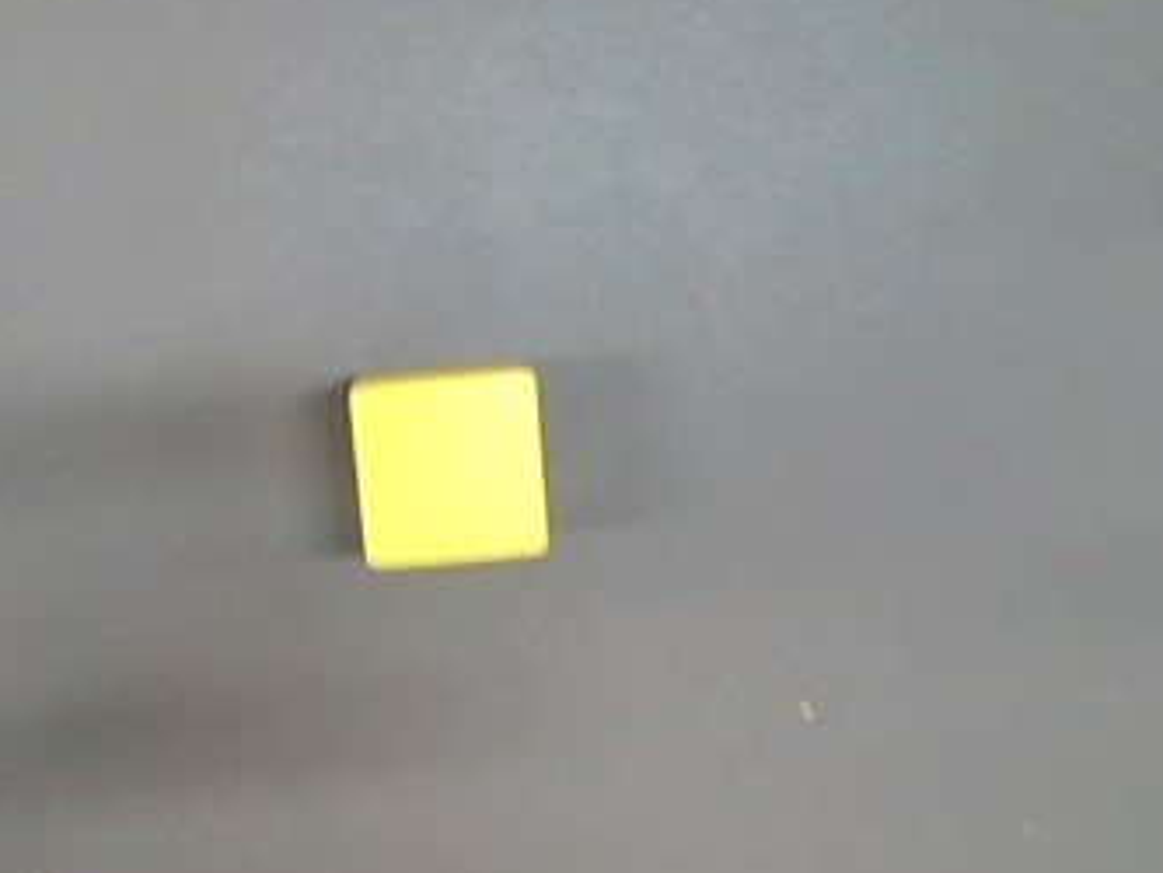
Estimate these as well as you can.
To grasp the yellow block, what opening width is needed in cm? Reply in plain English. About 4.9 cm, judging by the image.
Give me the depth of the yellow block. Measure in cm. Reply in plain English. It's 36.1 cm away.
